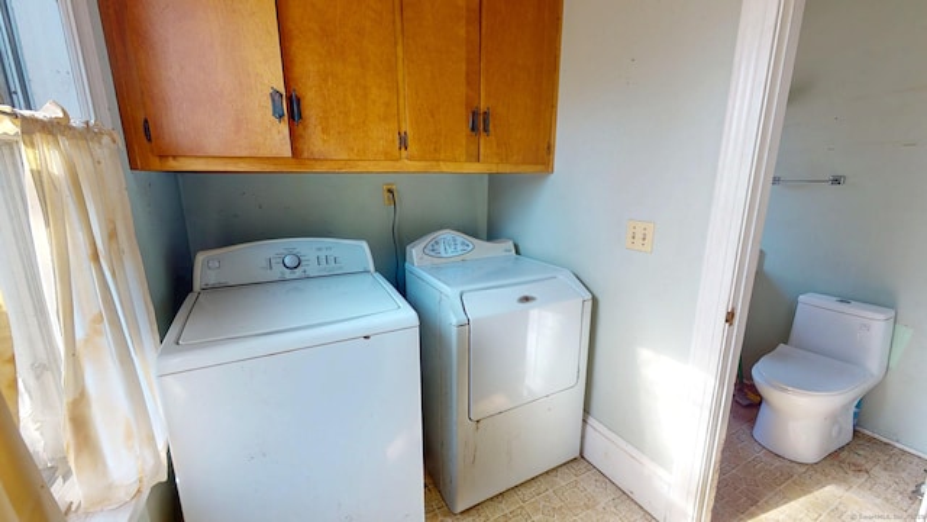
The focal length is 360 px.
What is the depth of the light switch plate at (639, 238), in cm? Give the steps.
Endpoints: (639, 220), (639, 252)
Actual span ≈ 12.5 cm
Span in the image = 252 - 220 = 32 px
Depth = focal length × actual span / span in the image = 360 × 12.5 / 32 = 140.6 cm
